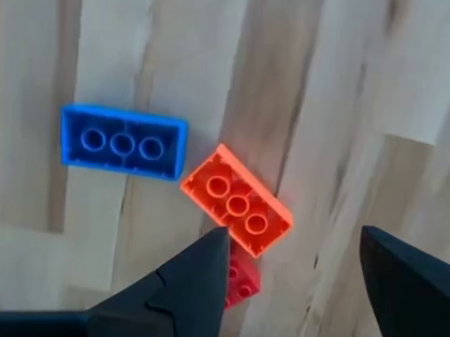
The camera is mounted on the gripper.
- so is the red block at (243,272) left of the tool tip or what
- Yes
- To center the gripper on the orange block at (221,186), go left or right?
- Left
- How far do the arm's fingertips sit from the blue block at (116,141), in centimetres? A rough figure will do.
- 13 centimetres
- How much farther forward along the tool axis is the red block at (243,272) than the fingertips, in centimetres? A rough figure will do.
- 9 centimetres
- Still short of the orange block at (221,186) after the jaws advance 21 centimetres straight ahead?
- No
